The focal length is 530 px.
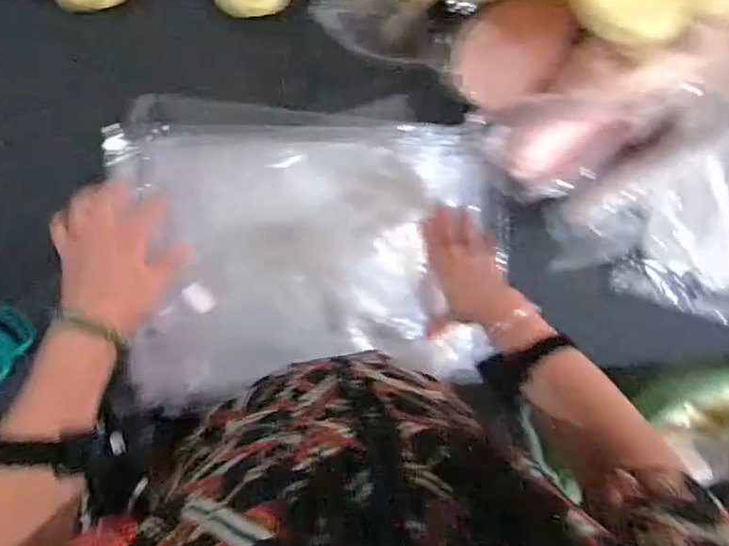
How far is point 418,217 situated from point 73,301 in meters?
0.420

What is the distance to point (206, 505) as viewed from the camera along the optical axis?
28.8 cm

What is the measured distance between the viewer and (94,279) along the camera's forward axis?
46.0 cm

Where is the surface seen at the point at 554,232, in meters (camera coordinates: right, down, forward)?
(0.233, -0.050, 0.651)

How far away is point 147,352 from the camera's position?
0.615m

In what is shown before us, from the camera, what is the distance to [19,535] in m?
0.381

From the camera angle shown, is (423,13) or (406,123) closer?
(423,13)

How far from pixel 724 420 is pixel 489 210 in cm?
74.4

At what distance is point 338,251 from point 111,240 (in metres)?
0.286

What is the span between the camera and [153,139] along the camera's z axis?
618 mm

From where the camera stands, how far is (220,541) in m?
0.264

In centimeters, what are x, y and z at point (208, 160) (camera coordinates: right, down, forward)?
(-19.3, -13.9, 65.0)

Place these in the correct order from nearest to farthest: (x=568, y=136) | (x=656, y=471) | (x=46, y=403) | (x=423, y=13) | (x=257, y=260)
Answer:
(x=656, y=471), (x=46, y=403), (x=568, y=136), (x=423, y=13), (x=257, y=260)

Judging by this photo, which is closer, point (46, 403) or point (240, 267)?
point (46, 403)

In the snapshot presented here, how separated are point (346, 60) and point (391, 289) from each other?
289 millimetres

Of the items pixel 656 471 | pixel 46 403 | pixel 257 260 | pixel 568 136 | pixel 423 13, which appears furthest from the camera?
pixel 257 260

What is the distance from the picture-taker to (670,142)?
514 mm

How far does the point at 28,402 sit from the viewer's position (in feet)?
1.334

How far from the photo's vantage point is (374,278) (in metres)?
0.677

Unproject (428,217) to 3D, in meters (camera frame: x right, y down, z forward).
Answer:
(0.084, -0.073, 0.700)

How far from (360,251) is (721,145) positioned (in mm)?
478

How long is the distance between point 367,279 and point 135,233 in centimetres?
29.2

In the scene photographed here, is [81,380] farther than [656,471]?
Yes
